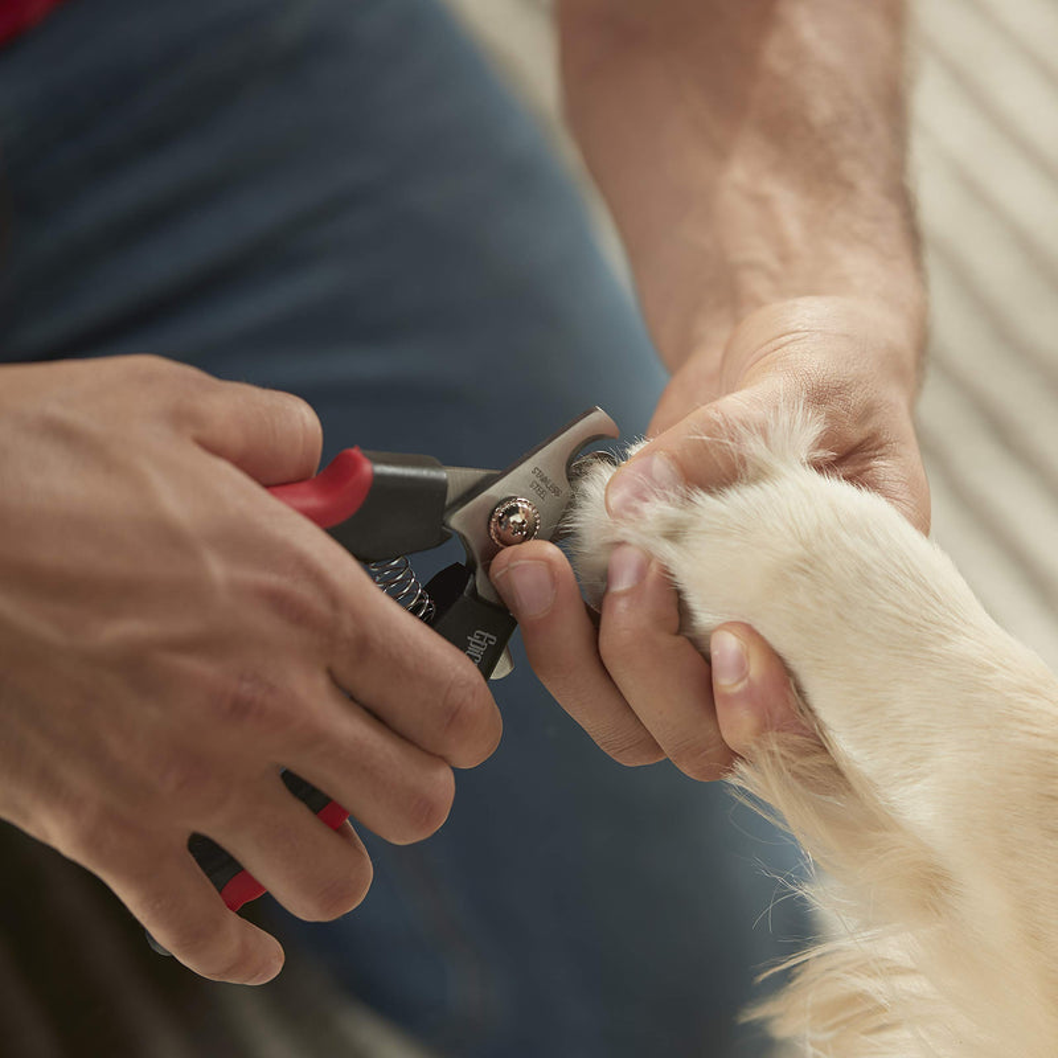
Camera-wise, the surface at (x=180, y=562) or the surface at (x=152, y=143), which is closer?
surface at (x=180, y=562)
So how far away from us is the surface at (x=807, y=11) in this picture, in inches? Just the number.
27.6
Estimate the camera's range to the clipper spring. Use inches. Just the number.
18.9
distance camera the surface at (x=966, y=807)
Use inches. Just the number.
17.1
